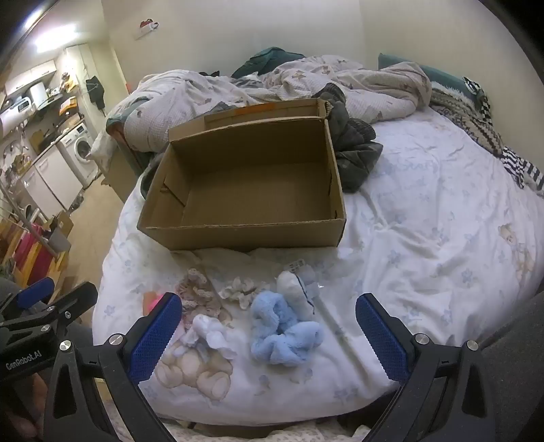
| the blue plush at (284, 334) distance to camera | 20.3 cm |
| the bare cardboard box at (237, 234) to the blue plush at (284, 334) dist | 13.3 cm |
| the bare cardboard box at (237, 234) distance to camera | 26.2 cm |
